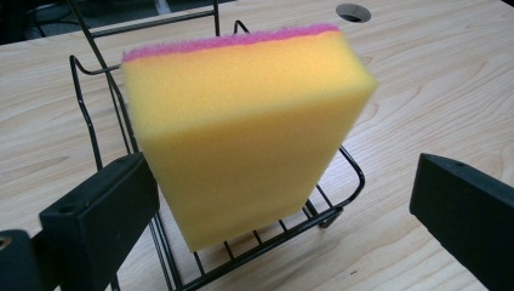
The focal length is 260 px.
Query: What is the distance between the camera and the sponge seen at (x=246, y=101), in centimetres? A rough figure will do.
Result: approx. 7 cm
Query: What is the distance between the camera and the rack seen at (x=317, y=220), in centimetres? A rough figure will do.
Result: approx. 15 cm
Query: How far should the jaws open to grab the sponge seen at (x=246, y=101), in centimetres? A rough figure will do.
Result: approx. 7 cm
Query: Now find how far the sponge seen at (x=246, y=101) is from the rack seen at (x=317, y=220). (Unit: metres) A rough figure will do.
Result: approx. 0.10 m
